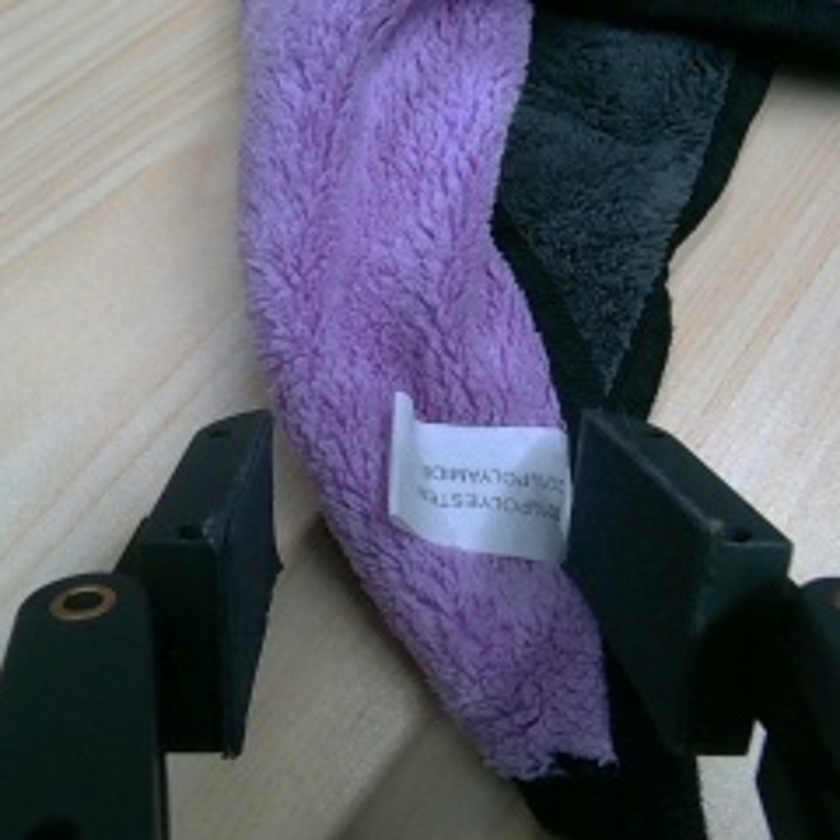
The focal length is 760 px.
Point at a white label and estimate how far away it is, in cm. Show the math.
Position in the image: (477, 477)
Opposite edges: (461, 551), (489, 428)
Apparent span = √((489 − 461)² + (551 − 428)²) = 126 px
Actual span ≈ 1.7 cm
Distance = focal length × actual span ÷ apparent span = 760 × 1.7 ÷ 126 = 10.3 cm
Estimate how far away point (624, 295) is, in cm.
13.7
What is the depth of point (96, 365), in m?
0.130
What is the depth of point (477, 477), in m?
0.100
